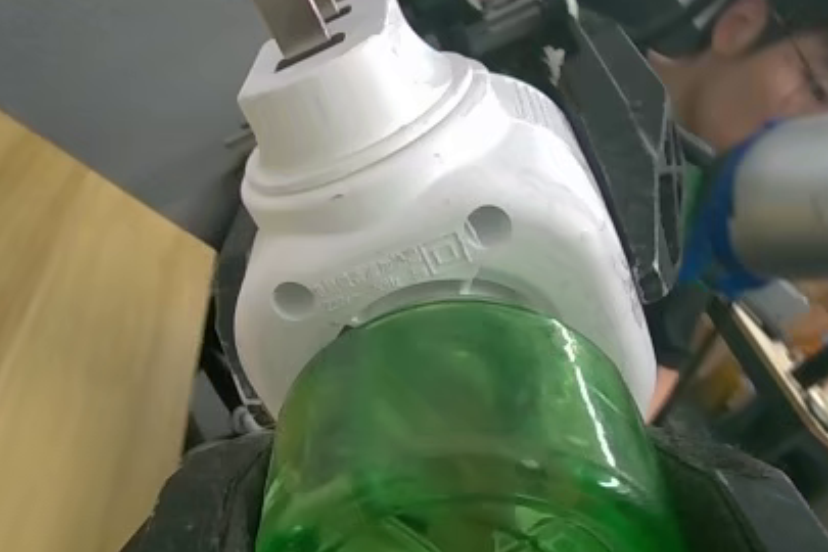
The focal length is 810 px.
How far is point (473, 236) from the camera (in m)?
0.095
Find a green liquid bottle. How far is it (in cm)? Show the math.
Position in the image: (469, 516)
Endpoints: (256, 543), (665, 485)
Apparent size = √((665 - 256)² + (543 - 485)²) = 413 px
True size ≈ 3.8 cm
Distance = focal length · true size / apparent size = 810 · 3.8 / 413 = 7.5 cm
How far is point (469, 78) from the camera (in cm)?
9.8
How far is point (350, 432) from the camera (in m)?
0.078
